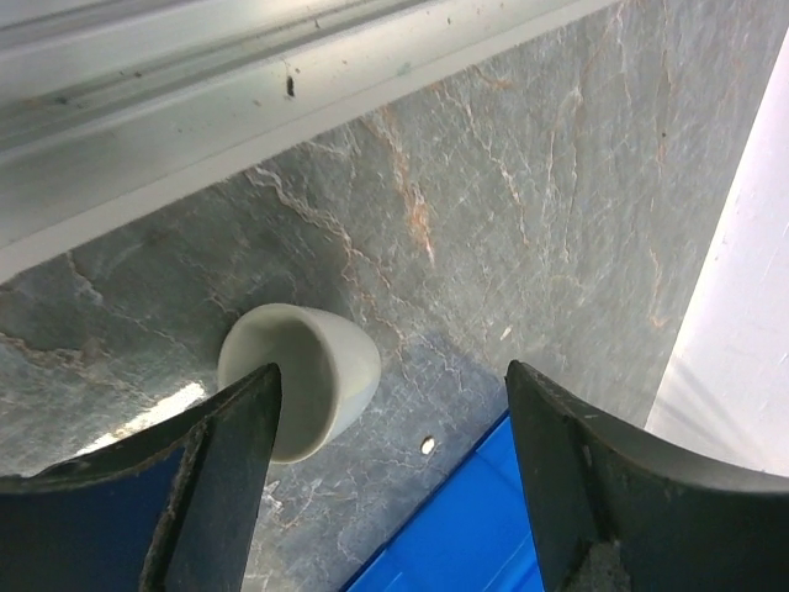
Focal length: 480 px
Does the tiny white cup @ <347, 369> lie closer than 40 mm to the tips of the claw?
yes

